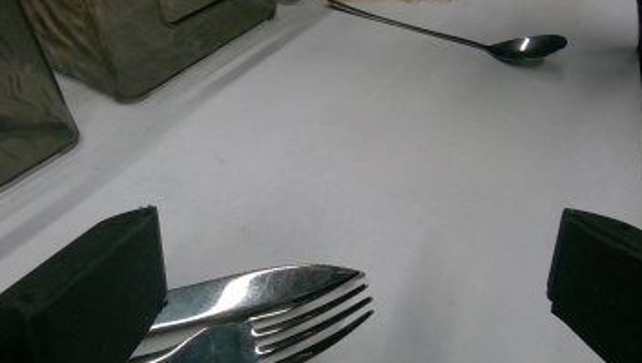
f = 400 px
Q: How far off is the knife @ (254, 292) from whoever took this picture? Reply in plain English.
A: Depth: 14.6 cm.
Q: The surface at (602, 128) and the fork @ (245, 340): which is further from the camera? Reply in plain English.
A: The surface at (602, 128), I'd say.
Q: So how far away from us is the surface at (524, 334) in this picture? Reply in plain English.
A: Depth: 14.7 cm.
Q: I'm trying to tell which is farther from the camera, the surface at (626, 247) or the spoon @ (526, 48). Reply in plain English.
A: The spoon @ (526, 48) is the farther one.
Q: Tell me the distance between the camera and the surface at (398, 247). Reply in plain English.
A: It's about 17.1 cm away.
